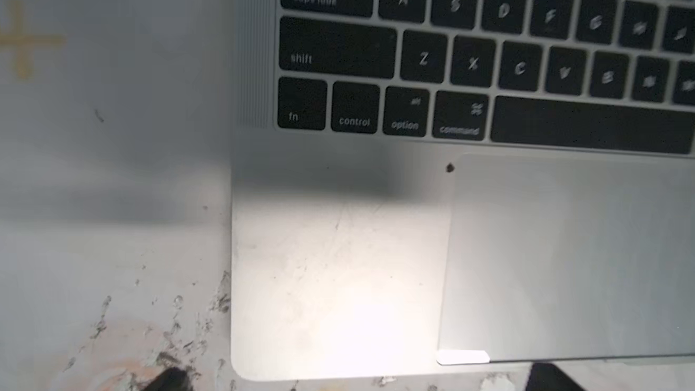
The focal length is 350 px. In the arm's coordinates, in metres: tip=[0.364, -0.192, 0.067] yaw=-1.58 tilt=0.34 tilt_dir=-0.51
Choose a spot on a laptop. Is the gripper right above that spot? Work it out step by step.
Laptop: pixel (335, 269)
Going straight down, the gripper lands at: (340, 279)
Offset right in the picture ~ -0.002 m
Offset up in the picture ~ 0.004 m
Picture right, in the arm's axes = (cos(yaw), sin(yaw)) = (cos(-1.58), sin(-1.58)) = (-0.009, -1.000)
Picture up, in the arm's axes = (-sin(yaw), cos(yaw)) = (1.000, -0.009)
Move = offset right * picture right + offset up * picture up = -0.002 * (-0.009, -1.000) + 0.004 * (1.000, -0.009) = (0.004, 0.002) m
Goal = tip + move = (0.364, -0.192) + (0.004, 0.002) = (0.368, -0.190) m
Distance to move = sqrt(0.004**2 + 0.002**2) = 0.004 m
Lined up (within 0.02 m)? 0.004 < 0.02, so yes
